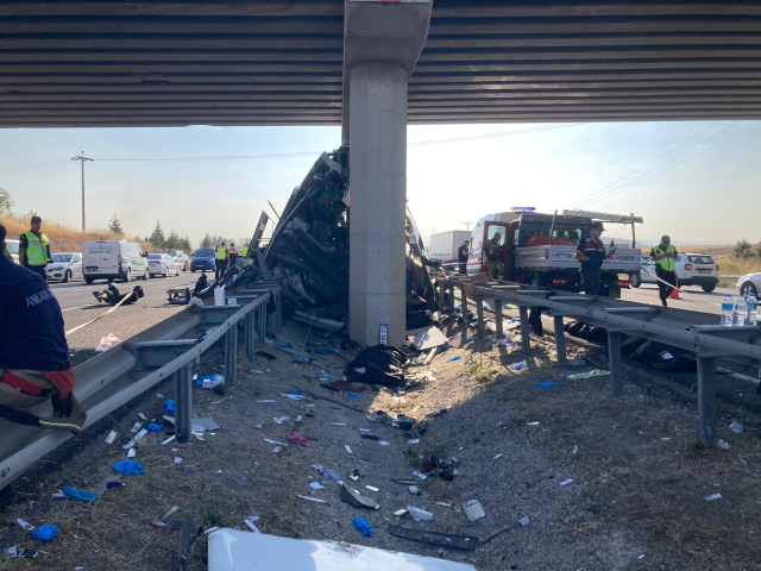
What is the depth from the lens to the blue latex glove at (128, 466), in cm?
360.0
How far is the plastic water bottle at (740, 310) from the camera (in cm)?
534.4
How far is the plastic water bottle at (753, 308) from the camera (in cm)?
547.7
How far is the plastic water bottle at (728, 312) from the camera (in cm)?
523.8
